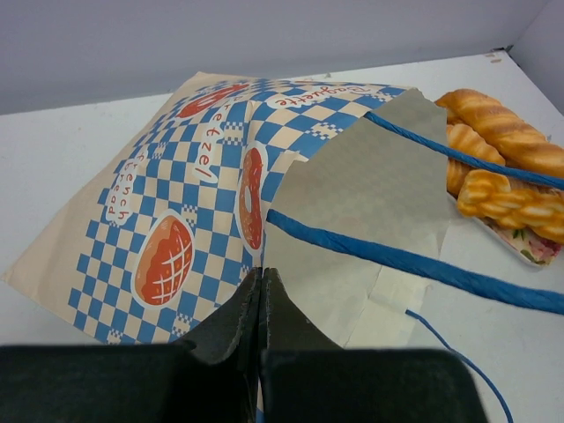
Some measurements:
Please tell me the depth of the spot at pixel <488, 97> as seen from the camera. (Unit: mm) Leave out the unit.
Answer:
522
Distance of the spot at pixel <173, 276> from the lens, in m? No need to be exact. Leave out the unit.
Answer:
0.19
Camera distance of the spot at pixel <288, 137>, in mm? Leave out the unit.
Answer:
149
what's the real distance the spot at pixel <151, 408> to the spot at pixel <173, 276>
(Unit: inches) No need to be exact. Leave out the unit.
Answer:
7
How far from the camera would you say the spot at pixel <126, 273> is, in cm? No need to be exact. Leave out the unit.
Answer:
20
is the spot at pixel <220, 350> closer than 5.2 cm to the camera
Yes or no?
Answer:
no
